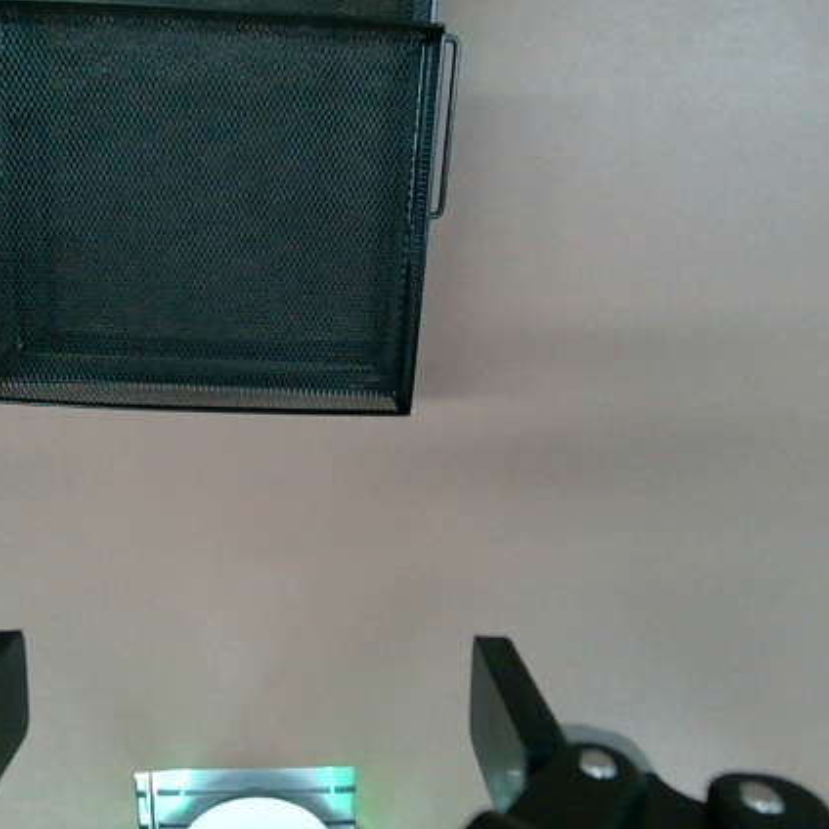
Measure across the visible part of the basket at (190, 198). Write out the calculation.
Physical size ≈ 20.0 cm
Opposite edges: (168, 405), (191, 11)
Size in the image = sqrt((191 - 168)^2 + (405 - 11)^2) = 395 px
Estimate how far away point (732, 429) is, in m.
0.59
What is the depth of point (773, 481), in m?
0.61
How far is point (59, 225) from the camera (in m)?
0.47
